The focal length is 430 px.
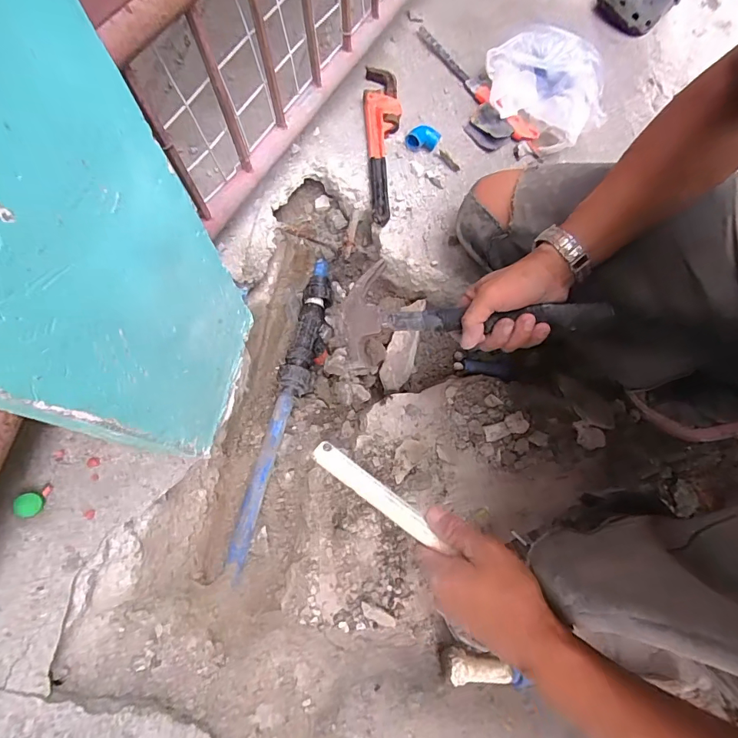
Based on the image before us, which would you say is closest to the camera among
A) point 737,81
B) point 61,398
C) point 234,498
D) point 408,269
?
point 61,398

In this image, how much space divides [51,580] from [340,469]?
245mm

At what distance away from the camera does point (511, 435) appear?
55.6cm

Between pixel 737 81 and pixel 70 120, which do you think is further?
pixel 737 81

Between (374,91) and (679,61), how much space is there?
717 millimetres

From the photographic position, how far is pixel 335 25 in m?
0.618

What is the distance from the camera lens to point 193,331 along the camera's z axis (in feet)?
1.191

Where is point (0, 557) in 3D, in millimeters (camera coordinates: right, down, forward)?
(-294, 150, 363)

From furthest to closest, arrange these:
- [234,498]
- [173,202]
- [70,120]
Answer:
[234,498]
[173,202]
[70,120]

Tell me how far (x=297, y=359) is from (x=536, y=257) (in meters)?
0.320

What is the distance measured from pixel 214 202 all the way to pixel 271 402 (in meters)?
0.265

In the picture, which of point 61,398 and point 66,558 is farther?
point 66,558

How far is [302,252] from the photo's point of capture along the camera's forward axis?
639 mm

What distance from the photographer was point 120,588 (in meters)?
0.412

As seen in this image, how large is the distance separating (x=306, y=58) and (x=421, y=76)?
19.1 centimetres

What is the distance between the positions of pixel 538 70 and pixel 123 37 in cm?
63.8

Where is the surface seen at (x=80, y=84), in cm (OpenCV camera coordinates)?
(-13.3, -13.2, 19.8)

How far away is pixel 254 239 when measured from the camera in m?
0.542

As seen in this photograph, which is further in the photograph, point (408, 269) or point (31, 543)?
point (408, 269)

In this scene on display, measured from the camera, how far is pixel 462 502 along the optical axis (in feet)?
1.745

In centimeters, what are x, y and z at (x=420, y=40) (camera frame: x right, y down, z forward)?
(8.7, -55.1, 69.2)

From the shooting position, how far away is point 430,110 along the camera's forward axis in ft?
2.194

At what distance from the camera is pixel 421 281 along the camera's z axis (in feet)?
1.994
